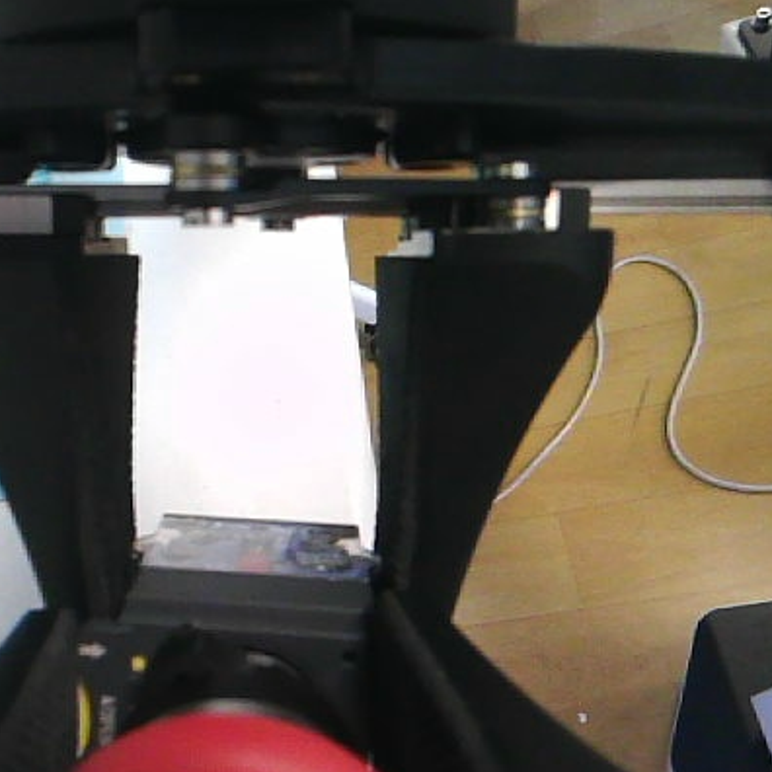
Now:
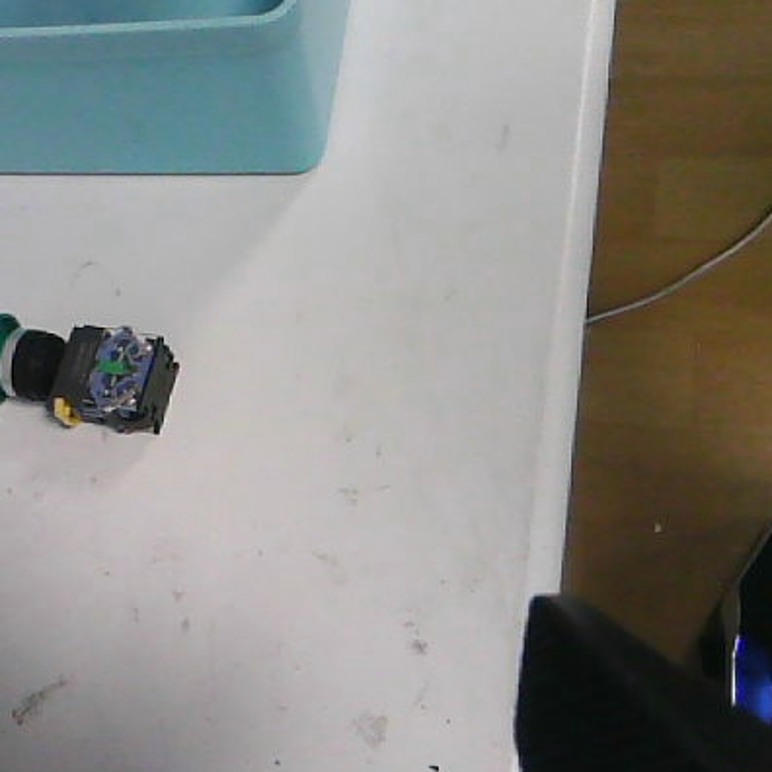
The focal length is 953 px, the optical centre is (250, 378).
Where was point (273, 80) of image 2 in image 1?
hidden
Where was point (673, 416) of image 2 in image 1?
[562, 599]
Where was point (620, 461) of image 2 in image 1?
[528, 656]
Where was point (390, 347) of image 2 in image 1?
hidden
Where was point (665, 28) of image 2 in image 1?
hidden
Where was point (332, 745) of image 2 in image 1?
out of view
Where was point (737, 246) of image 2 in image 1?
[569, 426]
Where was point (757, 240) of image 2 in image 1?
[584, 417]
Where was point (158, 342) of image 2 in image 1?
out of view
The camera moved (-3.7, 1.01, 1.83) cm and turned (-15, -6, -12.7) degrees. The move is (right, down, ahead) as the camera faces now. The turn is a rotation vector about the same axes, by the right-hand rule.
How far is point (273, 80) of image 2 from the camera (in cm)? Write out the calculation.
In image 1: hidden, so can't triangulate
Estimated depth: about 34.9 cm
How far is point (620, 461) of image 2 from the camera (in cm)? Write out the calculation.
In image 1: (528, 656)
Lens distortion: small
Without the rotation = (528, 656) rotated by (15, 6, 12.7) degrees = (582, 469)
Shift in x = 582 - 620 = -38 px
Pixels from centre = 582 - 250 = 332 px
Depth = (focal length * move right - pixels from centre * move ahead) / shift = (953 * (-3.7) - 332 * 1.83) / (-38) = (-3526.1 - 607.56) / (-38) = -4133.66 / (-38) = 108.8 cm
